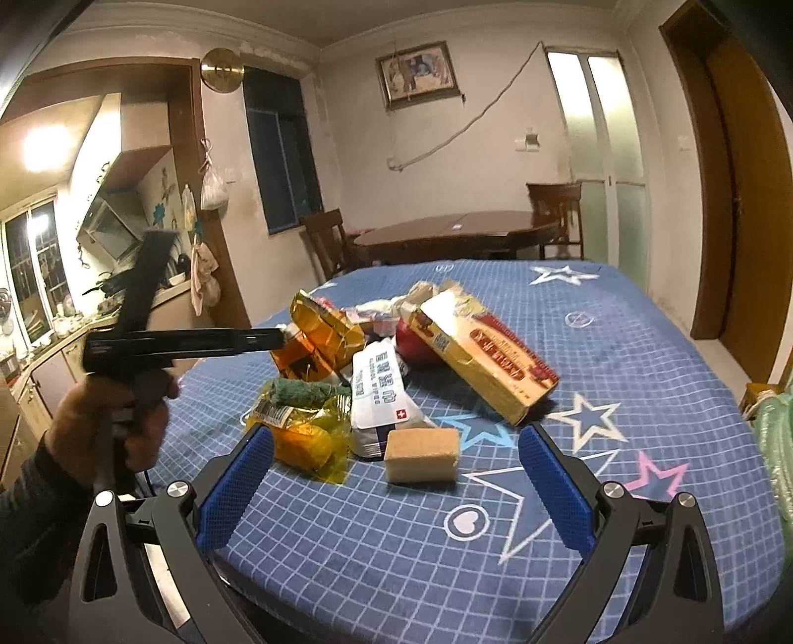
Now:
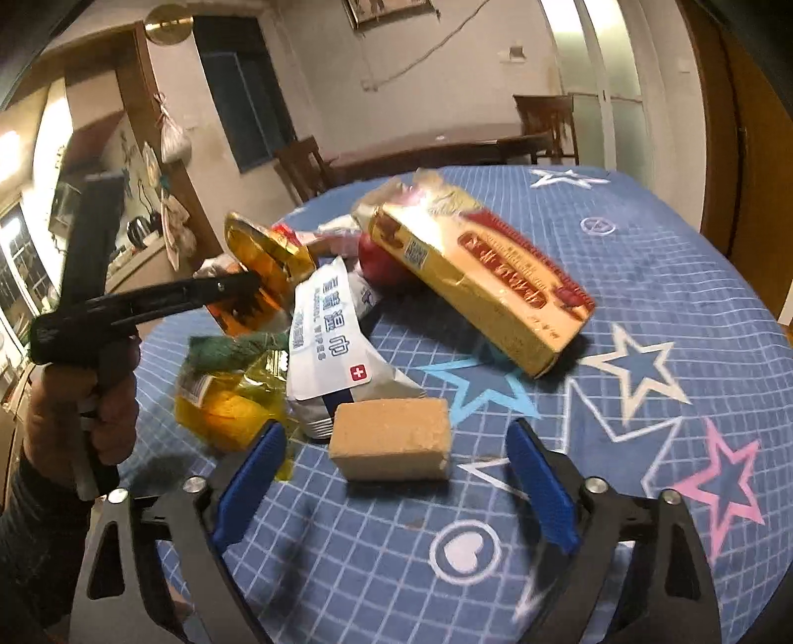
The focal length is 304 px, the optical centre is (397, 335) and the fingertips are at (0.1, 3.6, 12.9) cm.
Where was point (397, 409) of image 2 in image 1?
[429, 434]
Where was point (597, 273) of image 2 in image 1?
[570, 357]
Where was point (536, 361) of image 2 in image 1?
[514, 414]
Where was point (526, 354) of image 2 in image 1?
[508, 410]
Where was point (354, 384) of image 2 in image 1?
[398, 421]
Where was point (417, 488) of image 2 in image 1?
[434, 487]
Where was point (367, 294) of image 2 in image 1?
[402, 365]
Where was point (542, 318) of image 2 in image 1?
[520, 386]
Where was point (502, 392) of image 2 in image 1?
[492, 433]
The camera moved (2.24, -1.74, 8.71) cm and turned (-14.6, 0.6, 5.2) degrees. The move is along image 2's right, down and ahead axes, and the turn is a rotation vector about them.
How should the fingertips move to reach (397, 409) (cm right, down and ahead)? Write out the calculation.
In image 1: (429, 434)
Lens distortion: too large to triangulate
Depth ~ 12.2 cm
Right of the camera = (x - centre x) * depth / focal length = (397 - 397) * 12.2 / 304 = 0.0 cm
Down from the camera = (y - centre y) * depth / focal length = (409 - 335) * 12.2 / 304 = 3.0 cm
Offset = (right, down, depth) - fingertips = (0.0, 3.0, 12.2) - (0.1, 3.6, 12.9) = (-0.1, -0.6, -0.7) cm
Between the fingers? yes
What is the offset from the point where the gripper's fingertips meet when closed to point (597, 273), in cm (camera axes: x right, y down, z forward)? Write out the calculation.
In image 1: (570, 357)
Lens distortion: too large to triangulate
Depth ~ 19.8 cm
Right of the camera ~ 15.7 cm
Down from the camera ~ -4.9 cm
Offset = (right, down, depth) - fingertips = (15.7, -4.9, 19.8) - (0.1, 3.6, 12.9) = (15.6, -8.5, 6.9) cm
Between the fingers? no
